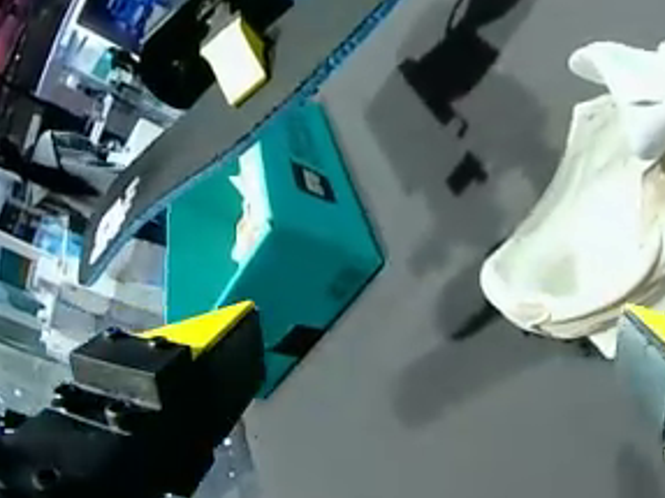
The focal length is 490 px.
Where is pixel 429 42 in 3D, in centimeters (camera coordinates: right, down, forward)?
(11.9, -26.3, 57.9)

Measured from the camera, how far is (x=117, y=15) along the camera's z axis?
5.228 m

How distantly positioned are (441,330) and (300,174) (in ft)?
0.798

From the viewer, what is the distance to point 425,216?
50.0 cm

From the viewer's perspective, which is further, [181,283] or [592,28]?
[181,283]

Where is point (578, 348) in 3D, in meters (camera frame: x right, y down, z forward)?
(0.171, 0.079, 0.320)

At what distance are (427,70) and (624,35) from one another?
0.883 feet

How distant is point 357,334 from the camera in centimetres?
53.9

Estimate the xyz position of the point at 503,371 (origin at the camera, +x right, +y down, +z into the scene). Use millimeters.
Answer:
(131, 103, 371)

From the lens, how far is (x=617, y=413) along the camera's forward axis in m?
0.281

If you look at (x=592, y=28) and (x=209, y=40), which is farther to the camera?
(x=592, y=28)

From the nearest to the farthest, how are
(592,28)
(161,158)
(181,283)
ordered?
(161,158), (592,28), (181,283)

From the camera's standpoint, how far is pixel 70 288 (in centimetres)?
518.0

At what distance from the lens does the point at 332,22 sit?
18.9cm

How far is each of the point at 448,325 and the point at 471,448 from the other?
0.378 ft

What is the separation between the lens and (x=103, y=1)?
5082 millimetres

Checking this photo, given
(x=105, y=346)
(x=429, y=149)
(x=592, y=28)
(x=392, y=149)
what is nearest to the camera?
(x=105, y=346)

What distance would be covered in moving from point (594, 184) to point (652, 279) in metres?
0.067

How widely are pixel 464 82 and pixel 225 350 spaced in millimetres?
479

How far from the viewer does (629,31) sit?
0.330m

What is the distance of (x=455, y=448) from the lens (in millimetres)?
391

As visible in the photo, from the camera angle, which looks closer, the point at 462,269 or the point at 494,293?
the point at 494,293

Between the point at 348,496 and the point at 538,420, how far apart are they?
0.250 m
